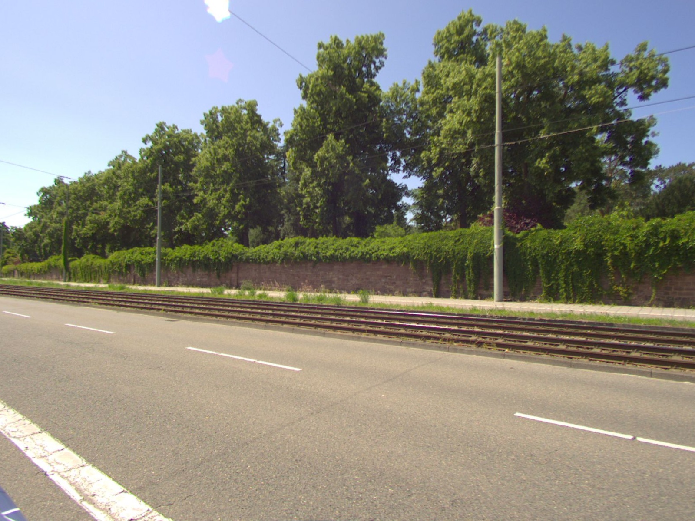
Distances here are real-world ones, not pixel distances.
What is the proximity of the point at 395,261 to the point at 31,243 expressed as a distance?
249ft

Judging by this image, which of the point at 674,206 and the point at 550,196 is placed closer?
the point at 550,196

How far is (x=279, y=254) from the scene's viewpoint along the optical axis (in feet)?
90.3

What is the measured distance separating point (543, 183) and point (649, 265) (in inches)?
218

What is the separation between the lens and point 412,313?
16.0m

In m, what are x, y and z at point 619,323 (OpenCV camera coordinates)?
(7.40, 1.68, 12.38)

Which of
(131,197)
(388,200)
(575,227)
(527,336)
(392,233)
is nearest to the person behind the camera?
(527,336)

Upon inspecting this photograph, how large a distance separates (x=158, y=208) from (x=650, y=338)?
3471 cm

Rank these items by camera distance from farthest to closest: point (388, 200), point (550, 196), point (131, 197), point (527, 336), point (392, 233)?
point (392, 233) → point (131, 197) → point (388, 200) → point (550, 196) → point (527, 336)

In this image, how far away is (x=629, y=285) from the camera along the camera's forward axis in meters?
16.9

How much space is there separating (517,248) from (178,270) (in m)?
25.9

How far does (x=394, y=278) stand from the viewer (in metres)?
22.9

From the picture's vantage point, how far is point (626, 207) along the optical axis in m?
43.8

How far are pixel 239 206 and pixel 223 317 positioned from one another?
63.8ft

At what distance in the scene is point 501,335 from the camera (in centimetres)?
1044

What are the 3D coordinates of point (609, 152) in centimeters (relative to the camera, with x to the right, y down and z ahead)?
(1206, -488, 2089)

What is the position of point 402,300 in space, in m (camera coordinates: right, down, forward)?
(2.54, 1.84, 20.70)

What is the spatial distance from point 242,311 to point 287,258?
31.4ft

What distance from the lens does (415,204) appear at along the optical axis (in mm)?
33341

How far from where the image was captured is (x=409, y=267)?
881 inches

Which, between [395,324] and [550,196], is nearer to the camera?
[395,324]

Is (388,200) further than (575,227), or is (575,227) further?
(388,200)

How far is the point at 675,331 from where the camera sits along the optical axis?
1103cm
